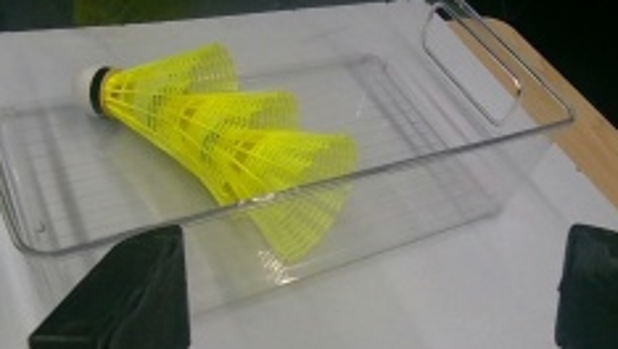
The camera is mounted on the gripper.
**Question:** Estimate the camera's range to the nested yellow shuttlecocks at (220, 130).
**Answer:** 0.268 metres

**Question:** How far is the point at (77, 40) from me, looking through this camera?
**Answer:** 0.314 metres

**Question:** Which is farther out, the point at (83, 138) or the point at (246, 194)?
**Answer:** the point at (83, 138)

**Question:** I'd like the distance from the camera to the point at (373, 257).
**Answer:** 0.294 metres

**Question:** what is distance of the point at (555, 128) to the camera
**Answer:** 0.275 metres

